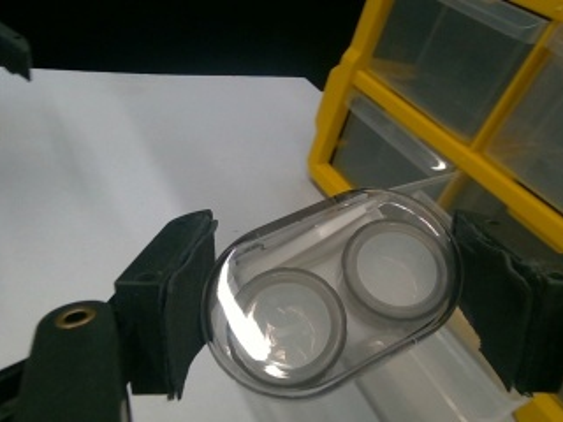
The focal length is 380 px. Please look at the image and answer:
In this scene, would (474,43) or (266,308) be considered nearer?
(266,308)

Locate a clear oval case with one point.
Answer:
(333, 291)

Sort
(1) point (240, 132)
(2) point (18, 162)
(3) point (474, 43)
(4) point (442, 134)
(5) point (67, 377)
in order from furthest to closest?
(1) point (240, 132), (2) point (18, 162), (4) point (442, 134), (3) point (474, 43), (5) point (67, 377)

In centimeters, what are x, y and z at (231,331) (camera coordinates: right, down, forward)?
(-0.9, 2.3, 7.3)

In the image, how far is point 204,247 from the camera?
0.086 meters

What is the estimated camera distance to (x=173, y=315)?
2.75 inches

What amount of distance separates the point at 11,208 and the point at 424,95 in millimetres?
304

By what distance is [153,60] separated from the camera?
2.584 ft

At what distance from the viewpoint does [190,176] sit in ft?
1.147

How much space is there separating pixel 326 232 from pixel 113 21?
0.797 meters

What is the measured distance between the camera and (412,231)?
7.9 cm

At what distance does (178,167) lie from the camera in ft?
1.162

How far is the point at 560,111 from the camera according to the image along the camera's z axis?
200 mm

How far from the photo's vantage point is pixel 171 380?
70mm

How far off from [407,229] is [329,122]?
277mm

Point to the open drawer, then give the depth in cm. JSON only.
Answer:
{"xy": [438, 377], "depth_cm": 14.8}

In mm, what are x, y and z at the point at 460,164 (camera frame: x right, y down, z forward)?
(120, -31, 250)
